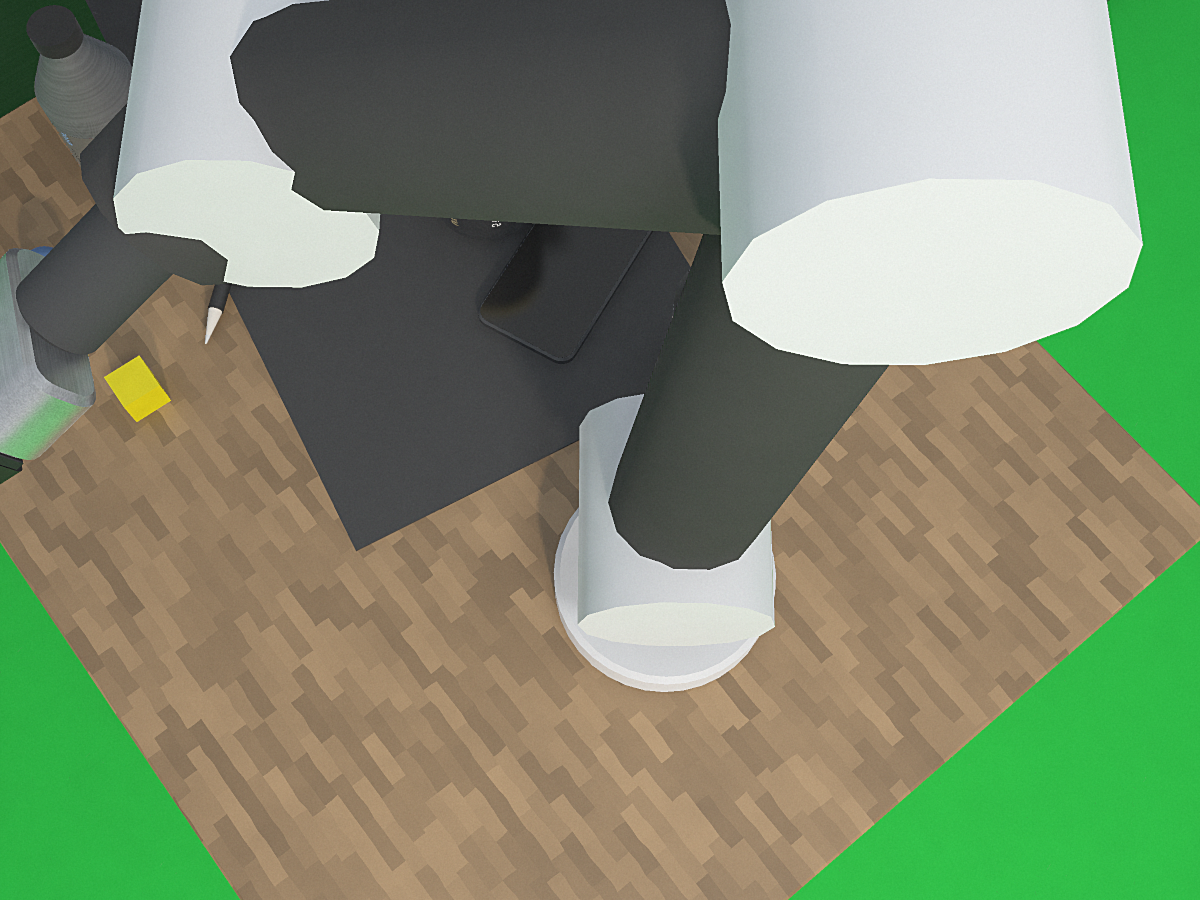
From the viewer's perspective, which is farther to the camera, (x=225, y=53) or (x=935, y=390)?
(x=935, y=390)

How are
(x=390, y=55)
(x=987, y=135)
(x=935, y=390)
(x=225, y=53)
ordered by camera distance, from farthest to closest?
(x=935, y=390)
(x=225, y=53)
(x=390, y=55)
(x=987, y=135)

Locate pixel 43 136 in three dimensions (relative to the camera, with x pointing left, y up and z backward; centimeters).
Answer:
(41.9, 23.6, -102.4)

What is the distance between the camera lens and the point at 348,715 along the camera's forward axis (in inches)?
34.52

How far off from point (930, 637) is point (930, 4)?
2.051ft

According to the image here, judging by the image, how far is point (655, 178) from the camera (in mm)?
410

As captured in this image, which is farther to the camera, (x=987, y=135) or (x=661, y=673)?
(x=661, y=673)

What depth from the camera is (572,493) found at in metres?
0.930

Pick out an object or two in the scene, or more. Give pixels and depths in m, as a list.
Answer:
- block (137, 388): 0.924 m

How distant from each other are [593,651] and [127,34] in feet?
1.995

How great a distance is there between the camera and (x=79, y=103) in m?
0.865

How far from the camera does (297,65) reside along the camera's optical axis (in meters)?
0.511

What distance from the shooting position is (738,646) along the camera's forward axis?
85.9 cm

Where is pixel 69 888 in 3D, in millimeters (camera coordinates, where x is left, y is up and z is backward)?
(638, -527, -1637)

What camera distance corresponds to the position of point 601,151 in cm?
41.7

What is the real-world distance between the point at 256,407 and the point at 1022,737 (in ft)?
3.767

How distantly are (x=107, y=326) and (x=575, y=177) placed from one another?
0.297 metres

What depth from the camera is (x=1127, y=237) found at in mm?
342
